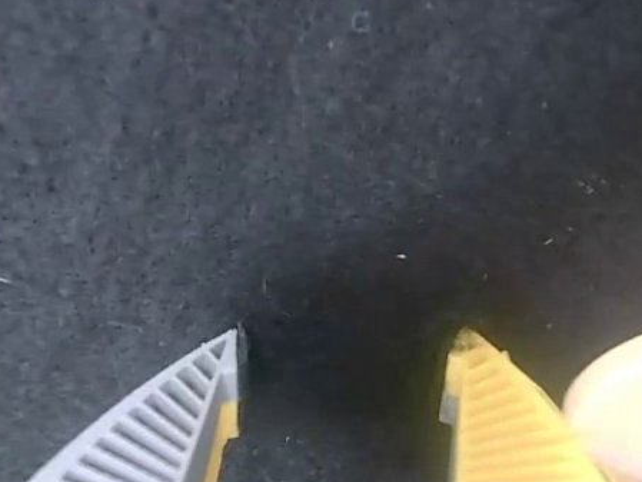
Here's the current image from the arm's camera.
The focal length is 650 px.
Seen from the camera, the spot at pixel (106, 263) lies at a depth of 12.1cm.
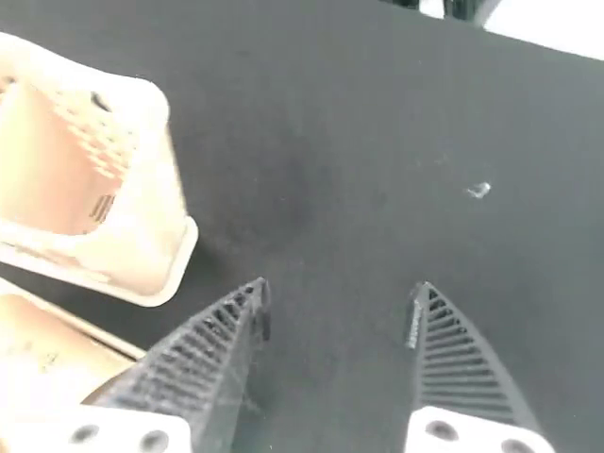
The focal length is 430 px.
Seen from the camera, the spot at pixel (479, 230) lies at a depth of 32.9cm.
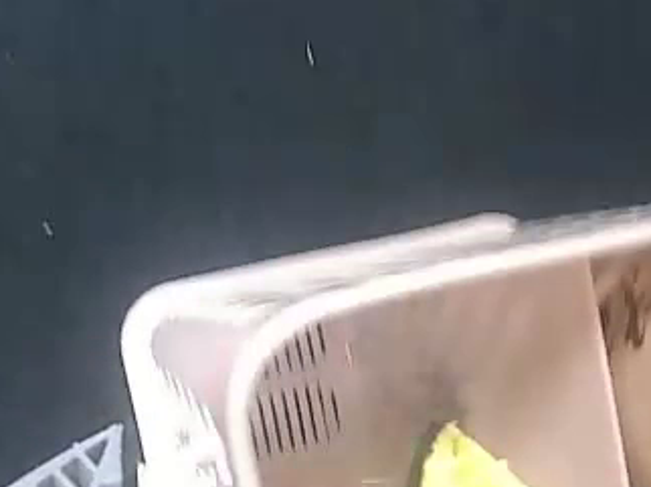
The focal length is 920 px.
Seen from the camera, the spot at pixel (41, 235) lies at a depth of 30.1cm.
